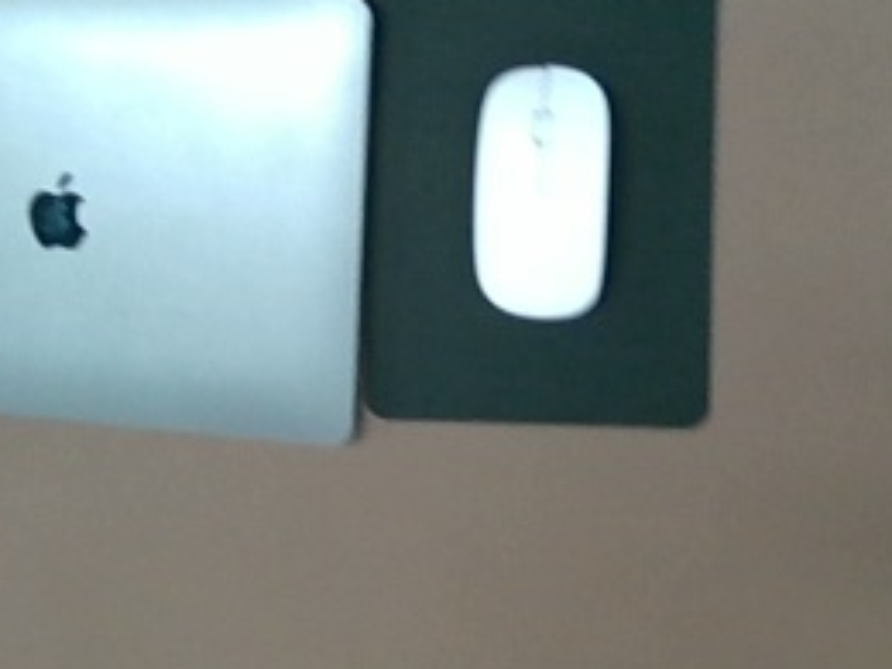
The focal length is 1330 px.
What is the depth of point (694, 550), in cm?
63.1
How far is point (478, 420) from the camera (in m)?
0.636
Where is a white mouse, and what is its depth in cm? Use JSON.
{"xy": [543, 118], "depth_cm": 60.5}
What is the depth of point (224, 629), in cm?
66.8
